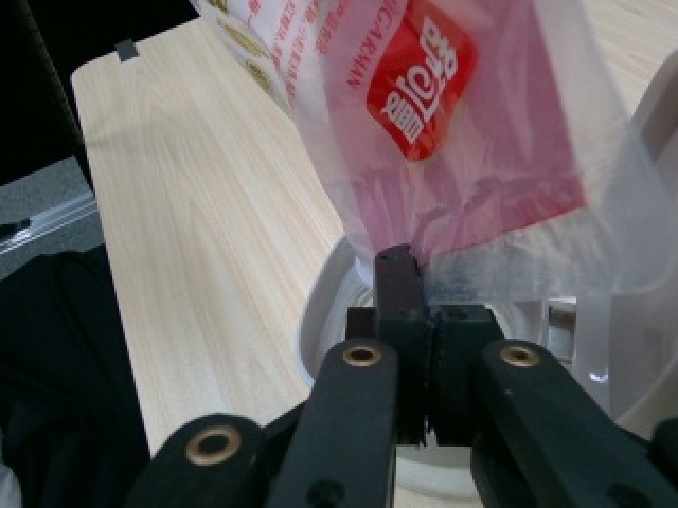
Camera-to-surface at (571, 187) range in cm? Approx. 7.2 cm.
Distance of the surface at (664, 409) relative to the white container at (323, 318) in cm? Approx. 10.7 cm.
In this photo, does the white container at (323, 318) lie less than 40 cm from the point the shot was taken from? Yes.
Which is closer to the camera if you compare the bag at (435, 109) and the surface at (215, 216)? The bag at (435, 109).
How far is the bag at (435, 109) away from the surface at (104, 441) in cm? Approx. 35.7 cm.
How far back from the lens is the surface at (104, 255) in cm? Approx. 46.9 cm.
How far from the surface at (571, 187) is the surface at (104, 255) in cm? Approx. 47.8 cm.
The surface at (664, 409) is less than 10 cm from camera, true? Yes.
